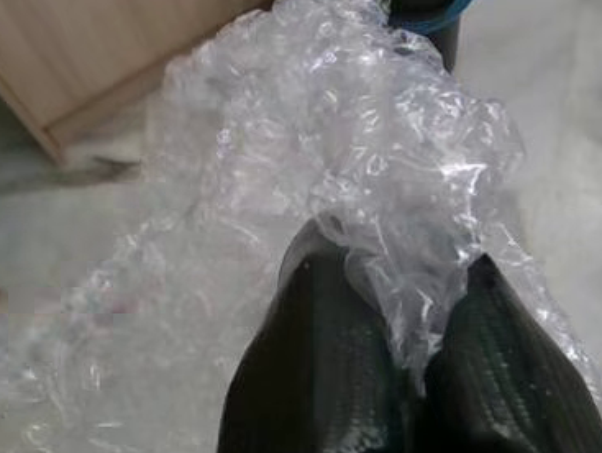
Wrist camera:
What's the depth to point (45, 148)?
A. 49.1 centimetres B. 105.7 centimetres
B

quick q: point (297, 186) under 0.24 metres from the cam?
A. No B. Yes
B

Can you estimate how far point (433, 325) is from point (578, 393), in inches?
0.6 inches

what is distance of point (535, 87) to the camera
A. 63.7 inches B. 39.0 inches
B

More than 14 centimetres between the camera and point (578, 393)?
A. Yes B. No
B

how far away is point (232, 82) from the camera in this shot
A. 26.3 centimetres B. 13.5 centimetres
B

